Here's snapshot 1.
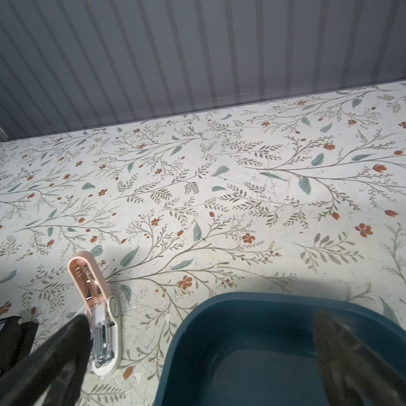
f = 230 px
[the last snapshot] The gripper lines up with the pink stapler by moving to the left.
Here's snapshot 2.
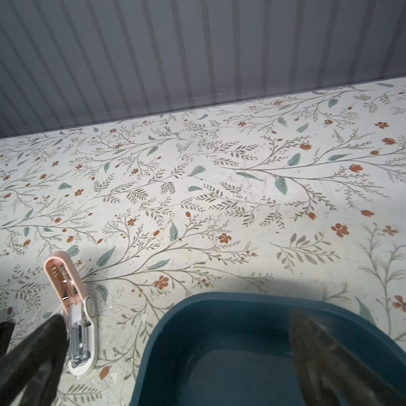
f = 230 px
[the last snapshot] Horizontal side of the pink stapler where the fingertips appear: right
